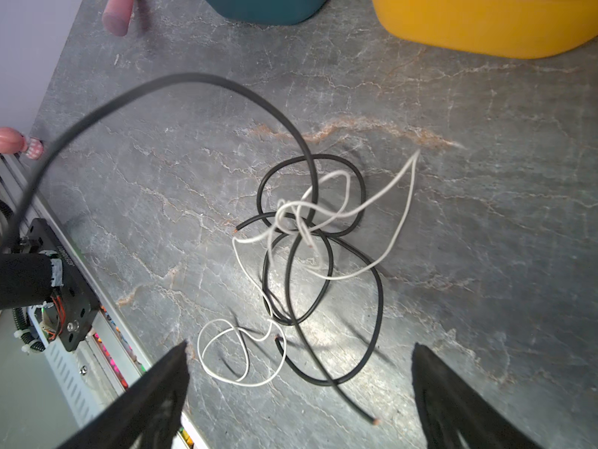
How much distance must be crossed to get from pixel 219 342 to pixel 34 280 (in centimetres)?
25.8

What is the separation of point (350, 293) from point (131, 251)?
10.05 inches

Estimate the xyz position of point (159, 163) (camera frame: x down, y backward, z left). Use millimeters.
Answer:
(-66, -286, 159)

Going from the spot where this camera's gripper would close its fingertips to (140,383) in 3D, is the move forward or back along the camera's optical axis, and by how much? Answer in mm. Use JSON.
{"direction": "back", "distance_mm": 23}

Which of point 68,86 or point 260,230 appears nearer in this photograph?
point 260,230

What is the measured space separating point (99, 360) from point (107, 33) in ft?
1.37

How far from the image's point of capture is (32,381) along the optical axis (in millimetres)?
349

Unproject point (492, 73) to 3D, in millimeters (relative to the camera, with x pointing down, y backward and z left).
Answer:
(-93, -161, -127)

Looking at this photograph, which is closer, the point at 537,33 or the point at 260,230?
the point at 537,33

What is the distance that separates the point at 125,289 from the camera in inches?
11.47

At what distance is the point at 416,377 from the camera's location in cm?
9.2

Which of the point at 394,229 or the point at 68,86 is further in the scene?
the point at 68,86

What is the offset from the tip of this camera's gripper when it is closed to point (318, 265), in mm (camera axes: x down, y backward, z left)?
(-18, -103, -17)

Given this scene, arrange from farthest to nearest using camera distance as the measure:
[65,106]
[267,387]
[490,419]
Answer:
[65,106], [267,387], [490,419]

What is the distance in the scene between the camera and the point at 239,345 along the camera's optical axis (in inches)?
8.78

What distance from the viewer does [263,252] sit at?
22.1cm

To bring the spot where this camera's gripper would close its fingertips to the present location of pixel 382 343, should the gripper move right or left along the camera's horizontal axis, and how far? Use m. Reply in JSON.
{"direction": "right", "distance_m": 0.059}

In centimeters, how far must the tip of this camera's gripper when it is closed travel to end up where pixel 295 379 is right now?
12.2

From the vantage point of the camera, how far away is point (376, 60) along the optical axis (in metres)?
0.19

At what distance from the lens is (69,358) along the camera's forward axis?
32.0 centimetres

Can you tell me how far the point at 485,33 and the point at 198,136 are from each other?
248 mm

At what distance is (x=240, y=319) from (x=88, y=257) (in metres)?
0.25

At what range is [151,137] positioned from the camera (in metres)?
0.30

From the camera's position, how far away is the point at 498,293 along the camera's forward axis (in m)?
0.15

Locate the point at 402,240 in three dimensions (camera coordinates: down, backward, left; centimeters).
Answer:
(1.0, -17.6, -7.2)

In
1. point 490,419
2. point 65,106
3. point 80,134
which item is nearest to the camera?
point 490,419

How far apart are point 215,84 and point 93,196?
0.23 m
